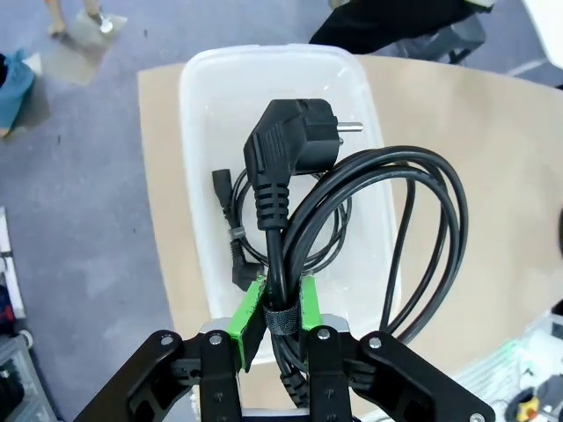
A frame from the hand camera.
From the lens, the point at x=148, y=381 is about 8.6 cm away.
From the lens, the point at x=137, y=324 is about 118.1 cm away.
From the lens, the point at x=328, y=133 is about 13.9 cm away.
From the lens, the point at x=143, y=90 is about 39.1 cm away.
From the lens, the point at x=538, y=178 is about 57.7 cm away.
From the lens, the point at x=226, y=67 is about 32.0 cm away.
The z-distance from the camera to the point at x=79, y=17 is 112.1 cm.
